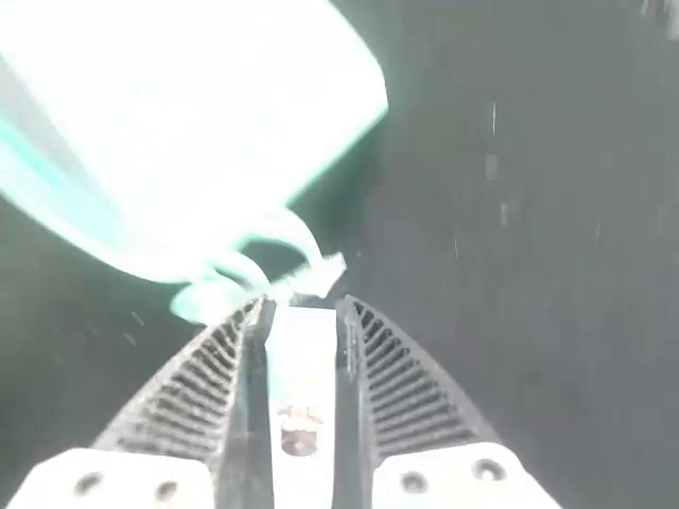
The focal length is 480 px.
(1) Find the depth of pixel 594,385.
Solution: Around 11.2 inches.
(2) How far is pixel 576,265 from where the picture was taken?
Solution: 11.9 inches from the camera.
(3) quick check: pixel 579,452 or pixel 401,40 closer to cam?
Solution: Pixel 579,452 is nearer the lens.
(4) From where this photo was taken, how far away is pixel 644,389?
Solution: The depth is 11.4 inches.
(5) How far off is pixel 457,349 from whoever took this picture?
Solution: The depth is 10.7 inches.
(6) i need the depth for pixel 486,319
Solution: It's roughly 11.0 inches from the lens.
(7) Determine the distance from pixel 401,40 to pixel 644,389.
Solution: Roughly 10.4 inches.
